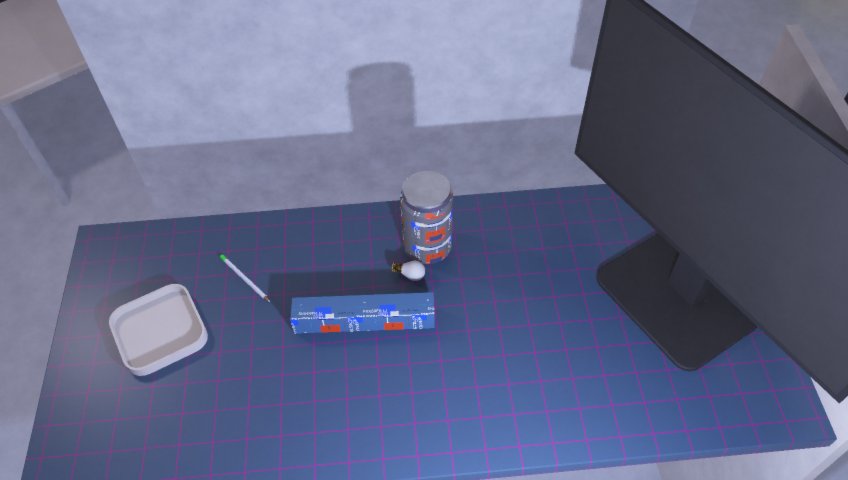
the spot at x=615, y=209 distance to camera	1.33 metres
the spot at x=745, y=414 distance to camera	1.10 metres
the tray located at x=157, y=329 distance to camera	1.19 metres
the jar located at x=427, y=216 distance to camera	1.16 metres
the monitor located at x=717, y=200 distance to camera	1.02 metres
the bulb located at x=410, y=270 distance to camera	1.22 metres
dist the bulb located at x=410, y=270 to the tray located at x=157, y=329	0.41 metres
the spot at x=337, y=236 distance from the monitor located at x=717, y=200	0.62 metres
